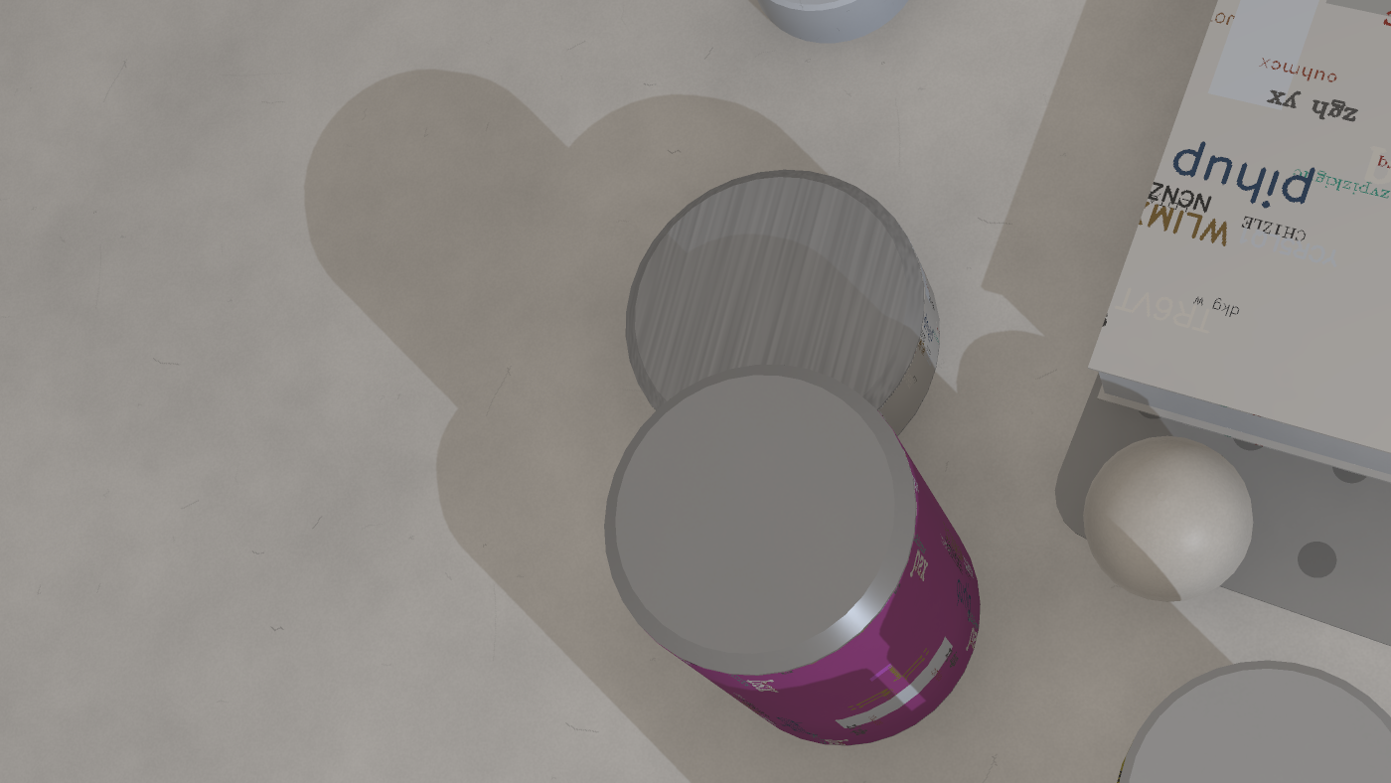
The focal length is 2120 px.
The can located at column 786, row 292 is less than 100 cm from camera, true?
Yep
How far do you reckon the can located at column 786, row 292 is from the spot at column 1159, row 497?
11.9 cm
Camera-to-spot at column 1275, row 175 range?
56.3 cm
How far is the ball located at column 1167, row 519 from where the picture was taken?
52.7 cm
What is the depth value of the spot at column 460, row 597?
61.9 cm
